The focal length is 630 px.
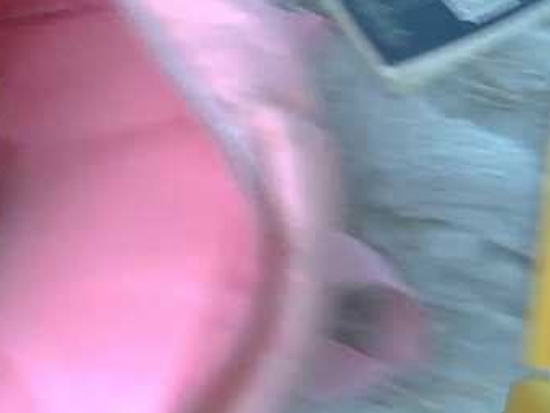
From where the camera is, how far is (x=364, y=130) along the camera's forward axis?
1.083 feet

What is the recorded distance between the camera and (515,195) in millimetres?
292

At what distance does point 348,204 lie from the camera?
0.315 metres

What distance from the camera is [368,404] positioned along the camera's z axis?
0.892 ft

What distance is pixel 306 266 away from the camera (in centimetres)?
19.3

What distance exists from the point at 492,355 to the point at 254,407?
0.129 metres

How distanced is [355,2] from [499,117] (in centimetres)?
10.9

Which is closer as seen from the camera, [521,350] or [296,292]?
[296,292]

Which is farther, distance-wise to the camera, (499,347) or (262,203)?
(499,347)

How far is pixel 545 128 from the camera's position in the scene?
0.301 metres

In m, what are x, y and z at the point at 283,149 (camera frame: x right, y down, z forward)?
(0.003, -0.018, 0.203)

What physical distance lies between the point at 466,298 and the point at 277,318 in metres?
0.124

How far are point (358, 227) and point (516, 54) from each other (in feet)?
0.389

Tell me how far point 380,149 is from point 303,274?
145mm

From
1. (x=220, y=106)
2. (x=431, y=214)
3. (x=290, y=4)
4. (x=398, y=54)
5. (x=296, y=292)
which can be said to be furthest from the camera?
(x=290, y=4)

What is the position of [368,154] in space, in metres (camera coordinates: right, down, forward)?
(0.046, -0.026, 0.323)

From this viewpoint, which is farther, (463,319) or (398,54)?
(398,54)

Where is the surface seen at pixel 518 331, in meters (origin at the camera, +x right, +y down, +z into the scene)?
(0.098, 0.050, 0.268)

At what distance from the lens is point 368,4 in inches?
14.11

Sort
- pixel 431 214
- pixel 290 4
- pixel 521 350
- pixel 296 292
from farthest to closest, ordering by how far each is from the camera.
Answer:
pixel 290 4 > pixel 431 214 > pixel 521 350 > pixel 296 292

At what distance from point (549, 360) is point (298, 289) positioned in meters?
0.115

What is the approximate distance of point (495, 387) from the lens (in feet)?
0.855

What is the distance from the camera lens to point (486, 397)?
0.854ft
